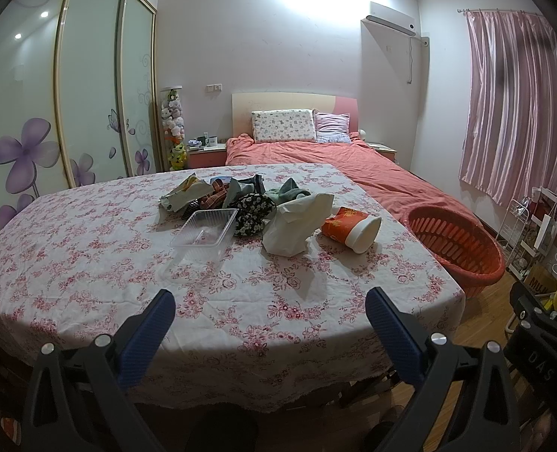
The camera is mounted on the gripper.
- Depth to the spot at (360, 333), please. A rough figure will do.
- That's 22 centimetres.
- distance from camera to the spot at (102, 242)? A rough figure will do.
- Maybe 32 centimetres.
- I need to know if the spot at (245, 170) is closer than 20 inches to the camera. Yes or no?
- No.
